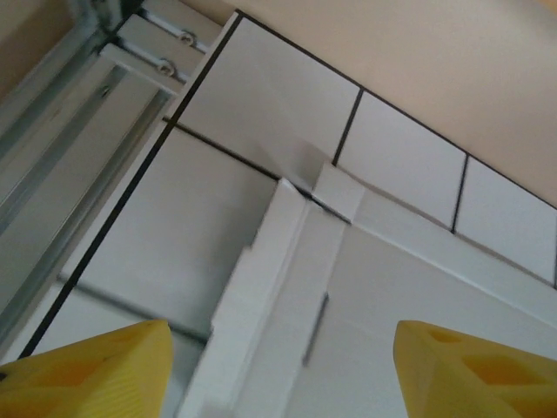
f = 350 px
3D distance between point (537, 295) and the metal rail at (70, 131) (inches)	13
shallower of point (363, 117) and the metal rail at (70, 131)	metal rail at (70, 131)
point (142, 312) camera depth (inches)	7
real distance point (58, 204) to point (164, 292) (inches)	3
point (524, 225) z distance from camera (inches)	11
